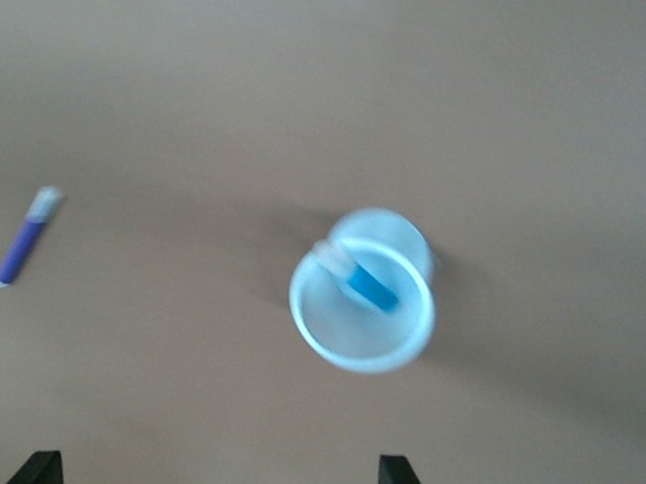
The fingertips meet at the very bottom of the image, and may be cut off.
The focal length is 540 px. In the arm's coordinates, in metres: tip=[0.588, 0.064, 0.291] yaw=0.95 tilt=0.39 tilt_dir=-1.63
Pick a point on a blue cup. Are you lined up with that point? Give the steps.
Blue cup: at (362, 340)
Spot straight below the gripper: (347, 264)
Offset right in the picture ~ 0.011 m
Offset up in the picture ~ -0.061 m
Picture right, in the arm's axes = (cos(yaw), sin(yaw)) = (cos(0.95), sin(0.95)) = (0.582, 0.813)
Picture up, in the arm's axes = (-sin(yaw), cos(yaw)) = (-0.813, 0.582)
Move = offset right * picture right + offset up * picture up = 0.011 * (0.582, 0.813) + (-0.061) * (-0.813, 0.582) = (0.056, -0.027) m
Goal = tip + move = (0.588, 0.064) + (0.056, -0.027) = (0.644, 0.037) m
Length of the move = sqrt(0.056**2 + (-0.027)**2) = 0.062 m
Lined up (within 0.02 m)? 0.062 >= 0.02, so no
